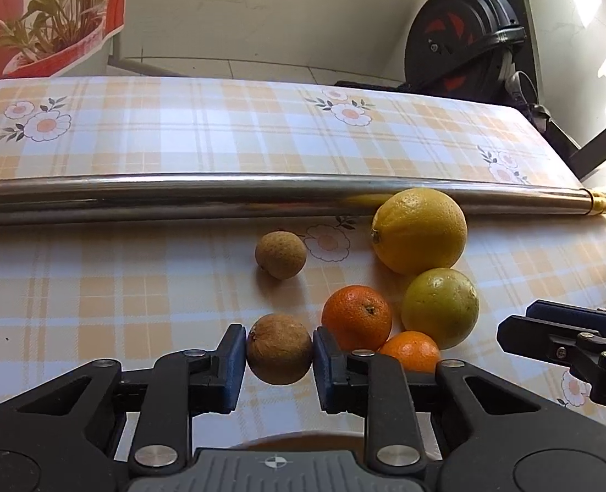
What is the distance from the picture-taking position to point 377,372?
0.095m

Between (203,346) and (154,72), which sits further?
(154,72)

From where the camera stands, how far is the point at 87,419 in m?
0.066

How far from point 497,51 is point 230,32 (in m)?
0.827

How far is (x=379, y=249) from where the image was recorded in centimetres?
24.8

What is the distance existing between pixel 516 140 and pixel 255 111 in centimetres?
33.3

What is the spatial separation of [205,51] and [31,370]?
1.284 m

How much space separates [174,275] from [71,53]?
0.849 m

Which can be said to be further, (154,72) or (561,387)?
(154,72)

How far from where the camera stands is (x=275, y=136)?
324 mm

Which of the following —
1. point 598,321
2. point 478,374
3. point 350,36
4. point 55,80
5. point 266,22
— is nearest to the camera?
point 478,374

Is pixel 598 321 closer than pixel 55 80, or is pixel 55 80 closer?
pixel 598 321

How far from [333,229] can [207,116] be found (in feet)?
0.464

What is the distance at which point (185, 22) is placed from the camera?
1115mm

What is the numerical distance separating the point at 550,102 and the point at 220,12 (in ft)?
3.523

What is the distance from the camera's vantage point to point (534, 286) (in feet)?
0.986

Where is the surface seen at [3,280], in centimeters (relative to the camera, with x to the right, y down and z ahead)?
(-16.5, 2.0, 18.4)

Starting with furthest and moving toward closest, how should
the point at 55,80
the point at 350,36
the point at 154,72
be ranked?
the point at 350,36 > the point at 154,72 > the point at 55,80

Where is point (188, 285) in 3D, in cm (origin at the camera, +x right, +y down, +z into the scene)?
(-6.3, 2.2, 22.0)

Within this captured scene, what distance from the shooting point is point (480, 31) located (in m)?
0.978

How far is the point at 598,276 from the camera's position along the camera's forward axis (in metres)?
0.339

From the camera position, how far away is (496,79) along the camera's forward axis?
960mm

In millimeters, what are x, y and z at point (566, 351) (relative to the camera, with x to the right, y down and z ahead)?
(122, 49, 157)
